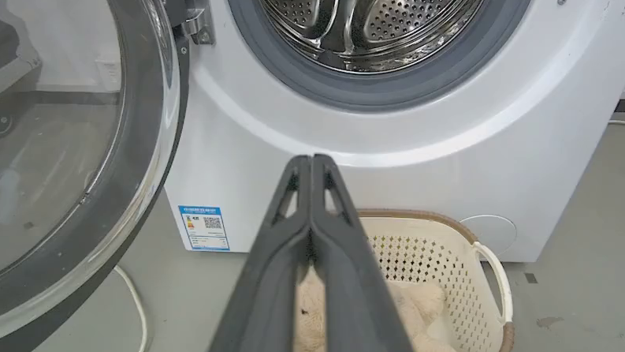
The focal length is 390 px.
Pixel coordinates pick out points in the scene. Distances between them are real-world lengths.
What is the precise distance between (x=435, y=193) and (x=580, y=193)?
1.523 feet

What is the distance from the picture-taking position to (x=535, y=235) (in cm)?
60.3

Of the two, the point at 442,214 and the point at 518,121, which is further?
the point at 442,214

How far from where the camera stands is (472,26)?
0.439m

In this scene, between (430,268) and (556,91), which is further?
(430,268)

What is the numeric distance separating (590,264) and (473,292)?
31.0cm

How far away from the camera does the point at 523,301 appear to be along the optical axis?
2.079 feet

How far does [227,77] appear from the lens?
48.2cm

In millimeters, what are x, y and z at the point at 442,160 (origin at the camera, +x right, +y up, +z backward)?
(175, 21, -517)

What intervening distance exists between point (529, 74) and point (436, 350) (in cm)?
35.0

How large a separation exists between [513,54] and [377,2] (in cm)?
40.1

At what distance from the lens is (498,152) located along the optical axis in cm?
50.1

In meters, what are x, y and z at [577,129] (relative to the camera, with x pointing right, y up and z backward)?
(0.332, 0.058, -0.467)

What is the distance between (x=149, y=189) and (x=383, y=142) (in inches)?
12.33

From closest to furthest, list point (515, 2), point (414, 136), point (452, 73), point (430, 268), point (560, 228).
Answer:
point (515, 2)
point (452, 73)
point (414, 136)
point (430, 268)
point (560, 228)

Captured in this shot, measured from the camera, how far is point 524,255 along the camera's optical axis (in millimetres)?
638

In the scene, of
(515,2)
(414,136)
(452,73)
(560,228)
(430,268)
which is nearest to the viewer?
(515,2)

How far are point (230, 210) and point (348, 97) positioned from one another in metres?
0.262

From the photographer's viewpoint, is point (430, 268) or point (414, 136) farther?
point (430, 268)

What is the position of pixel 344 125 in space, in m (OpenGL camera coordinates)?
(0.042, 0.068, -0.514)

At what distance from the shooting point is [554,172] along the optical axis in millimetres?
516

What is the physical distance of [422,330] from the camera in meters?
0.499

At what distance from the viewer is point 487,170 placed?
0.523 metres
